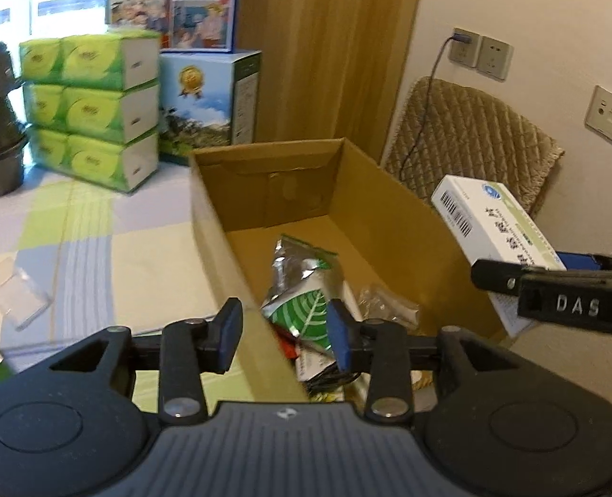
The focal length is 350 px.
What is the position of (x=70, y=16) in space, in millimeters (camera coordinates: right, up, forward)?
(-1042, 1013, 1060)

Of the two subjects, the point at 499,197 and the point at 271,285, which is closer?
the point at 499,197

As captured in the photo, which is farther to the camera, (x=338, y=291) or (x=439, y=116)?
(x=439, y=116)

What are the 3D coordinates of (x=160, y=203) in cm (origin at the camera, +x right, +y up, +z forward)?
(-22.0, 6.5, 50.3)

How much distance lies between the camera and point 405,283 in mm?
411

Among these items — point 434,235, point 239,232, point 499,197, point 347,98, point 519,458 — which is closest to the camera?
point 519,458

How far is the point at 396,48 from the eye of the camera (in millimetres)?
803

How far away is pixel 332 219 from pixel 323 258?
0.460 ft

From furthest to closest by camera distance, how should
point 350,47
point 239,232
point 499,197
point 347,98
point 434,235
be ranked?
point 347,98 → point 350,47 → point 239,232 → point 434,235 → point 499,197

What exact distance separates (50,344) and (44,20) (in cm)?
155.5

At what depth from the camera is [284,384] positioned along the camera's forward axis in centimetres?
20.1

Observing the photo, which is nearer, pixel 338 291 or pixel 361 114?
pixel 338 291

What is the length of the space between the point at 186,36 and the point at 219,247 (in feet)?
1.328

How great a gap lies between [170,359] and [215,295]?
0.307 m

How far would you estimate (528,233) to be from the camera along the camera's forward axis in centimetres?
21.8

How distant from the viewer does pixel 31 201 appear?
1.460ft

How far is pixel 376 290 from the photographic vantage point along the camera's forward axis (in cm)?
35.5

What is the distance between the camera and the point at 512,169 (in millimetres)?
617

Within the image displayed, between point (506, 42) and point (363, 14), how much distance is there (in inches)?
13.43

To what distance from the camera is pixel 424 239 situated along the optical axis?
0.369 m

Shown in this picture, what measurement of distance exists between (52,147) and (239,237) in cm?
38.3

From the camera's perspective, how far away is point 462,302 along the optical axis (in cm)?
33.1

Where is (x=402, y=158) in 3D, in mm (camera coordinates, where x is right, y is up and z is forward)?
(245, 223, 850)
